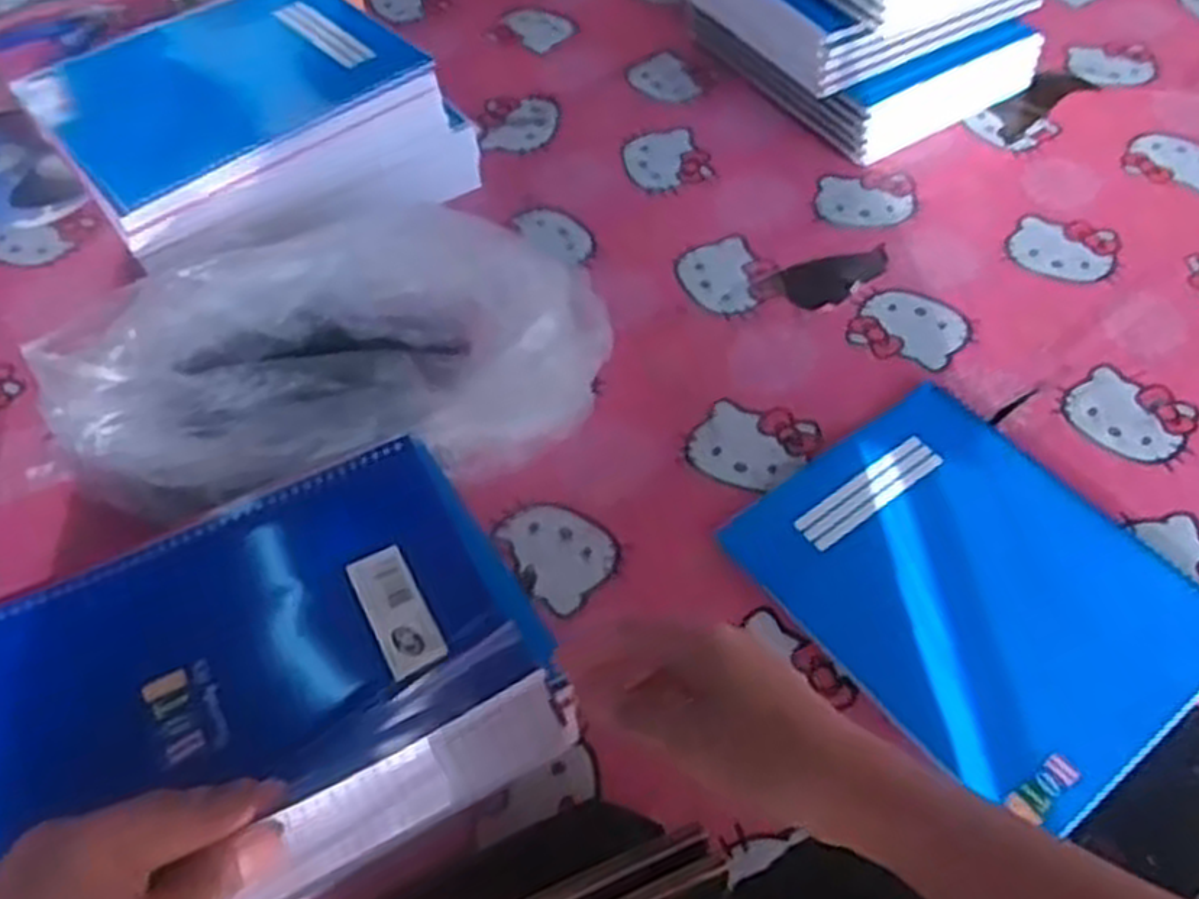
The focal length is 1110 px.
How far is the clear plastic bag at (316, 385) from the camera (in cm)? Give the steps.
Edges: (38, 400), (608, 318)
Actual size ≈ 37.9 cm
Size in pixels = √((608 − 38)² + (400 − 318)²) = 576 px
Depth = focal length × actual size / size in pixels = 1110 × 37.9 / 576 = 73.0 cm
